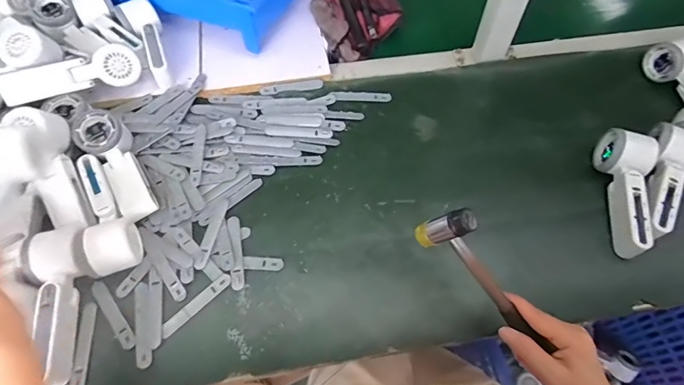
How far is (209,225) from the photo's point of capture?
50.7 centimetres

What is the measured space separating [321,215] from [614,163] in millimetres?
396

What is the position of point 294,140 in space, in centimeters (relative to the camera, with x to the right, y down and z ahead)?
(-6.7, -7.4, 57.3)

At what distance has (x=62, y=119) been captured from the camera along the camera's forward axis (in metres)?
0.518

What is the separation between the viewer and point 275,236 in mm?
509

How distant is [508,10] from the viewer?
1.888 feet

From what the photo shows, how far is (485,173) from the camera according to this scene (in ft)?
1.850

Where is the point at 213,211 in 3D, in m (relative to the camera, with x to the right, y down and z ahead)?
(-0.163, 0.025, 0.516)

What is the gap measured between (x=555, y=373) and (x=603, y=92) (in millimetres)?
481

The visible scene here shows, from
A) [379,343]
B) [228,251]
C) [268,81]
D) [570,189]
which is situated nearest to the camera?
[379,343]

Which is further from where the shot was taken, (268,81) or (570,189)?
(268,81)

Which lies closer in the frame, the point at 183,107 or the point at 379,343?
the point at 379,343

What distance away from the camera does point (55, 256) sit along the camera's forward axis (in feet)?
1.505

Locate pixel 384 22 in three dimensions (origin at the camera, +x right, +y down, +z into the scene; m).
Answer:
(0.071, -0.282, 0.673)

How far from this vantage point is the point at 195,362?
43.5cm

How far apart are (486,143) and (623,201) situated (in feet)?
0.602

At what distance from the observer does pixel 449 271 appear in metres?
0.468

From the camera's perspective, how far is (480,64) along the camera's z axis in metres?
0.644

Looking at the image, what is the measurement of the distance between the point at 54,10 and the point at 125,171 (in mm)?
305

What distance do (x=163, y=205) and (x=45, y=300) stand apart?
0.158 m

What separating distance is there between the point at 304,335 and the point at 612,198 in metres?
0.424

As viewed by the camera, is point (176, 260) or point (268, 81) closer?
point (176, 260)

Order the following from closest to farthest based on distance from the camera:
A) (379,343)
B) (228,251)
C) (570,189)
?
(379,343) < (228,251) < (570,189)
